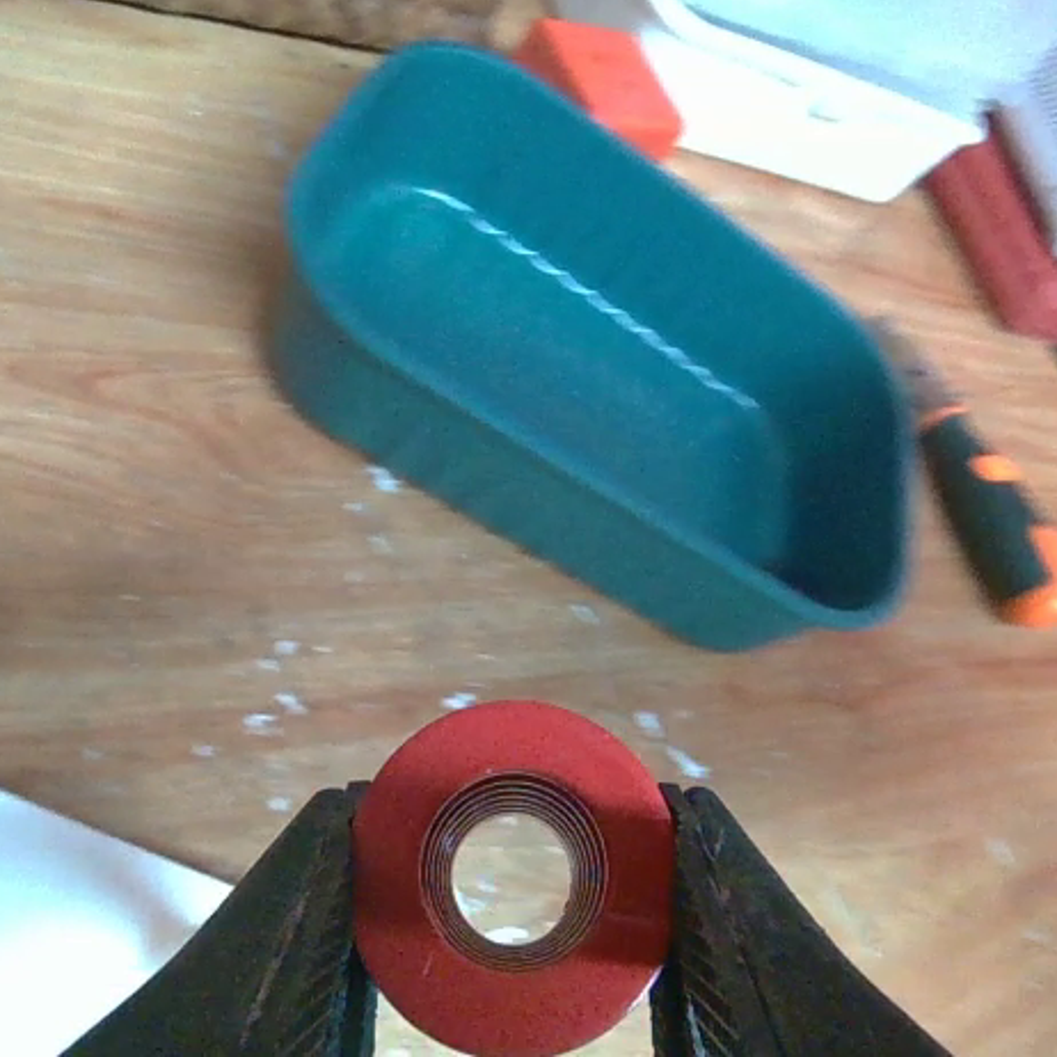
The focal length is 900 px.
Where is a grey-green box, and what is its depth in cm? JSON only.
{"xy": [527, 323], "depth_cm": 36.8}
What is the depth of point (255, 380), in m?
0.295
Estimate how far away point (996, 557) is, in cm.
43.7
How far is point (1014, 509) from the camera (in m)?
0.437
